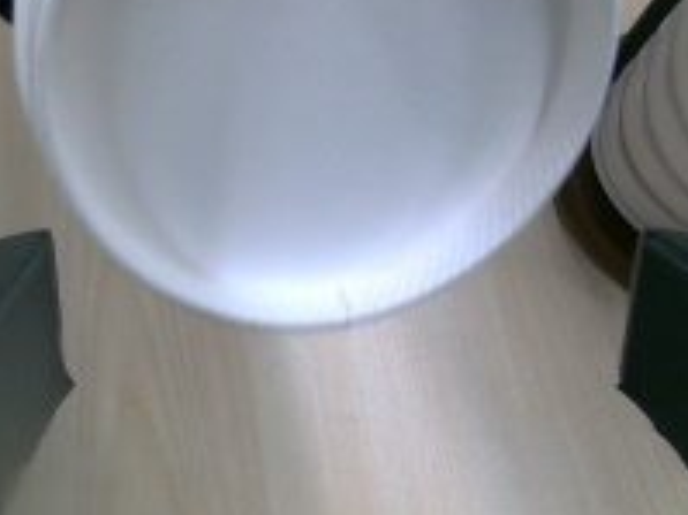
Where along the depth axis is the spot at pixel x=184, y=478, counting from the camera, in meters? 0.219 meters
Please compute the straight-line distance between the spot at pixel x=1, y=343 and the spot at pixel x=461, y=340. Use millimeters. 181 millimeters
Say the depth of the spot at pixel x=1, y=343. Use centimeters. 7.5 centimeters
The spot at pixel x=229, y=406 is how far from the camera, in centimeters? 22.6 centimeters
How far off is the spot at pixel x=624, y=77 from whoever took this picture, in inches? 9.5 inches
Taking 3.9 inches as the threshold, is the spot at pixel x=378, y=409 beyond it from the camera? yes
